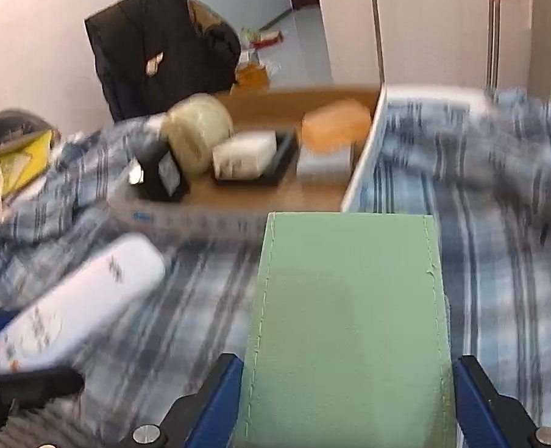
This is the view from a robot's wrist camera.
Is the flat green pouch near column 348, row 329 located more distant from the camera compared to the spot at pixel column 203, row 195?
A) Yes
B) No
B) No
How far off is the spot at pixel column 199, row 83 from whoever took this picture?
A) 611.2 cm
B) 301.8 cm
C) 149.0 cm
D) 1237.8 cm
C) 149.0 cm
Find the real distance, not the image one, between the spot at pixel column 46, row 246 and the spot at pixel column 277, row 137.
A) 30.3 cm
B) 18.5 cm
A) 30.3 cm
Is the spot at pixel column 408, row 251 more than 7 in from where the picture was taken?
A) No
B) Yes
A) No
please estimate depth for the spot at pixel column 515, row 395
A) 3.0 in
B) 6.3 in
B) 6.3 in
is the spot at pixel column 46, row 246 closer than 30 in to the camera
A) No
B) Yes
B) Yes
